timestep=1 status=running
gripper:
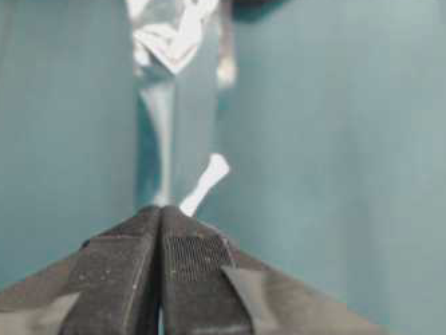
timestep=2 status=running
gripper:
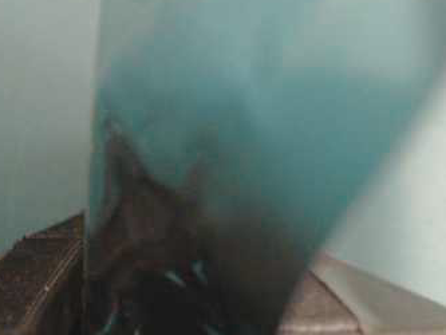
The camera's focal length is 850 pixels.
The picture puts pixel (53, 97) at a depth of 183 mm.
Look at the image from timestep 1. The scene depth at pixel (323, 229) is 517 mm.
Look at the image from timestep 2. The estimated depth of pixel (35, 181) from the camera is 174 mm.
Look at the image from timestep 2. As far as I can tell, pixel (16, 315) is 91 mm from the camera.
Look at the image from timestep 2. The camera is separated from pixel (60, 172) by 176 mm.
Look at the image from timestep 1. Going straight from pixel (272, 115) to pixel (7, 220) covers 199 mm.
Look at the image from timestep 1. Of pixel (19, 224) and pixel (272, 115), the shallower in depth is pixel (19, 224).
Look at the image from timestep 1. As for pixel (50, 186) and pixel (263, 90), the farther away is pixel (263, 90).
